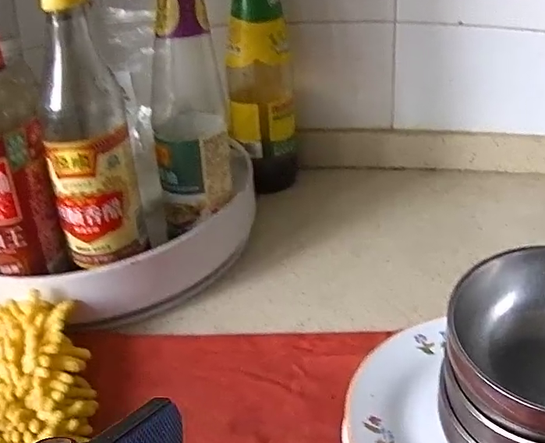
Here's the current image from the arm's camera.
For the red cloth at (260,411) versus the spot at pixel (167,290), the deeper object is the spot at pixel (167,290).
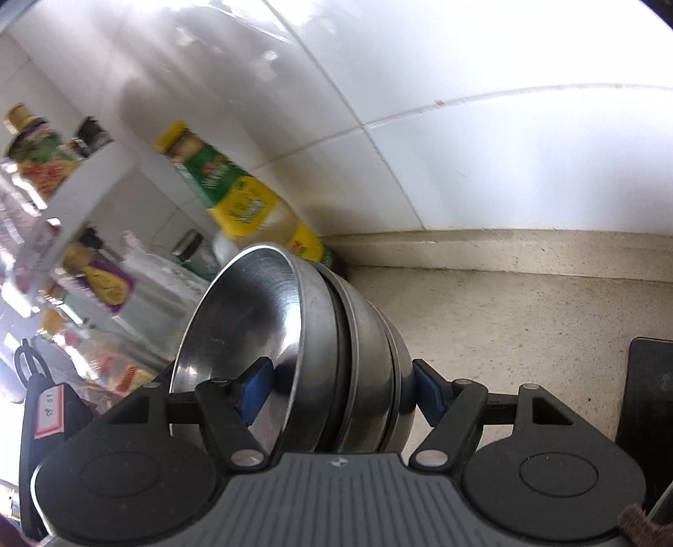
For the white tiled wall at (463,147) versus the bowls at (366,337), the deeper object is the white tiled wall.
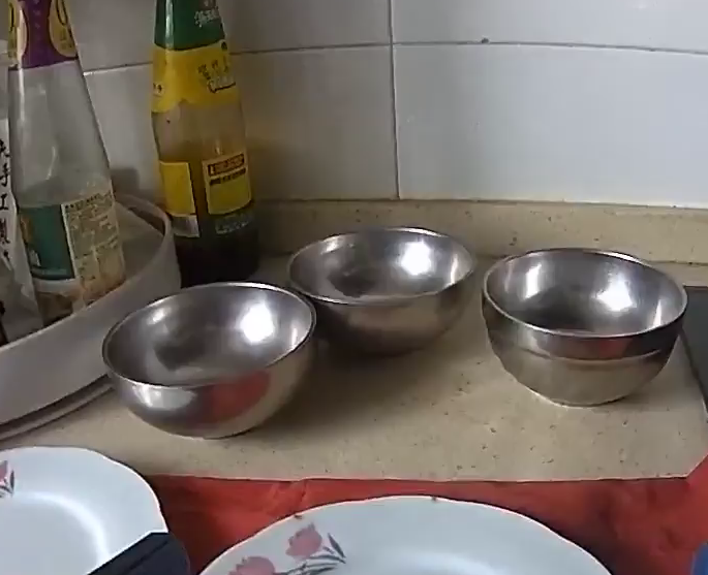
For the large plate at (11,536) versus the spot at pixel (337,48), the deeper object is the spot at pixel (337,48).
